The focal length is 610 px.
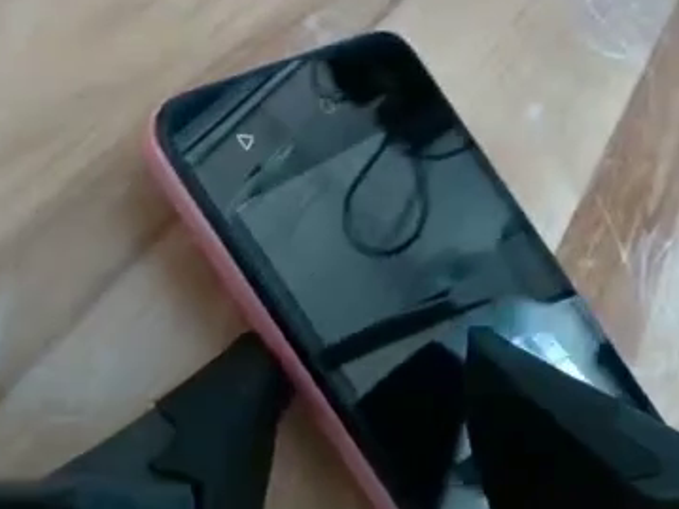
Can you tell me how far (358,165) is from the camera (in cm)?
10.5

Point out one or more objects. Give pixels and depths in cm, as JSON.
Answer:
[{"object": "phone", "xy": [367, 250], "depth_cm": 10.1}]

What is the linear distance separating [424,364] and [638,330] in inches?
2.58

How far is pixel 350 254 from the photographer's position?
0.100 m

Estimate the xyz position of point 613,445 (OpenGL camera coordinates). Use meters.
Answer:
(0.029, -0.021, -0.067)

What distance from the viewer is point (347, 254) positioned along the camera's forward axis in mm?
99

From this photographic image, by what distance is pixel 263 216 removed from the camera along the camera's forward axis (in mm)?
95

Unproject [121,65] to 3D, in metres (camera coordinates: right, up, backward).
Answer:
(-0.037, 0.032, -0.104)

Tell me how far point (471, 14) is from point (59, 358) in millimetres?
119

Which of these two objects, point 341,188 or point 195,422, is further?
point 341,188

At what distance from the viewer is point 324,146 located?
0.340ft

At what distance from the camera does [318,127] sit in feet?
0.342

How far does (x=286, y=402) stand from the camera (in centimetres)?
9.9

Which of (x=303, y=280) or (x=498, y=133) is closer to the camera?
(x=303, y=280)

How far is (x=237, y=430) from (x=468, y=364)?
45 mm

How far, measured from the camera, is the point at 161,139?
0.302 ft

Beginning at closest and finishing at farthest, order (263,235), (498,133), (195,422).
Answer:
(195,422)
(263,235)
(498,133)
